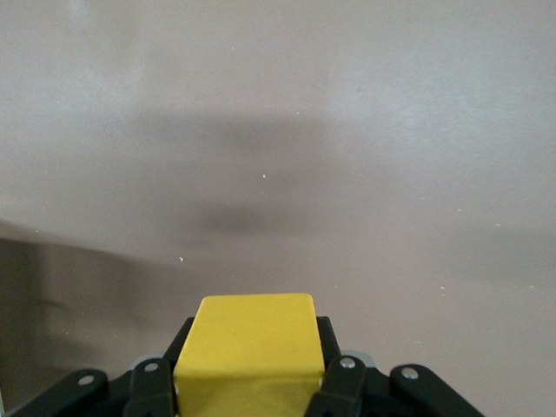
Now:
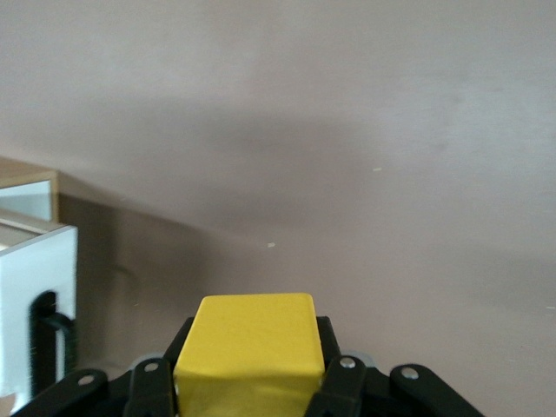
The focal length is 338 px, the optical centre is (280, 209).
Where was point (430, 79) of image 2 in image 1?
[296, 86]
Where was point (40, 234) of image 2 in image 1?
out of view
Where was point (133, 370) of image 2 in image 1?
on the gripper
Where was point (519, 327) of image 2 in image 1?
[418, 310]
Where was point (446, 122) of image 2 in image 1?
[317, 124]
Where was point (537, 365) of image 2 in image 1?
[440, 343]
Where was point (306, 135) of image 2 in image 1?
[194, 150]
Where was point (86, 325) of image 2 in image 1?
[21, 360]
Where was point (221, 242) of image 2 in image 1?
[135, 262]
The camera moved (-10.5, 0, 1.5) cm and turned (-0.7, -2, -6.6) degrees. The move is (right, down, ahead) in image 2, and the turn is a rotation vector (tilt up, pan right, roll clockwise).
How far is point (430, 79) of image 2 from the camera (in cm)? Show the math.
In image 1: (296, 86)
Lens distortion: small
Corrected for the turn = (296, 86) rotated by (0.7, 2, 6.6) degrees = (322, 84)
Disparity in x = 322 - 430 = -108 px
Pixels from centre = 322 - 280 = 42 px
Depth = (focal length · move right - pixels from centre · move ahead) / disparity = (338 · (-10.5) - 42 · 1.5) / (-108) = (-3549 - 63) / (-108) = -3612 / (-108) = 33.4 cm
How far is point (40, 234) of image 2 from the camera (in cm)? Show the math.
In image 1: out of view, so can't triangulate
Depth by eye ≈ 31.5 cm
